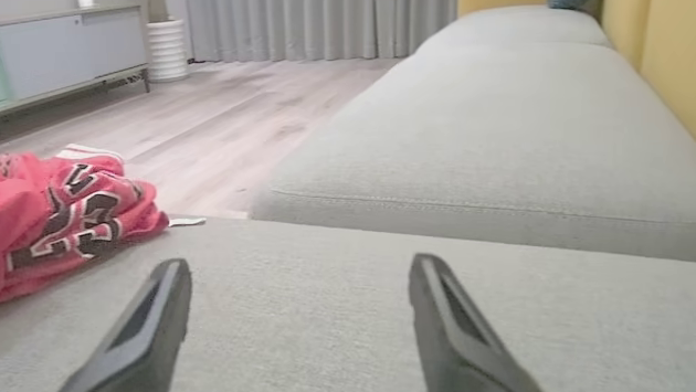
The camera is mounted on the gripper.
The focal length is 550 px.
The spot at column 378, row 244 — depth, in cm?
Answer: 44.0 centimetres
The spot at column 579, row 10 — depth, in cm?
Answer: 228.9 centimetres
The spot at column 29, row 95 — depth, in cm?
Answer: 242.9 centimetres
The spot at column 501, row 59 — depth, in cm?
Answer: 126.0 centimetres
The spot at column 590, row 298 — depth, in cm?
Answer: 34.4 centimetres
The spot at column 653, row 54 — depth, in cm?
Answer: 126.0 centimetres
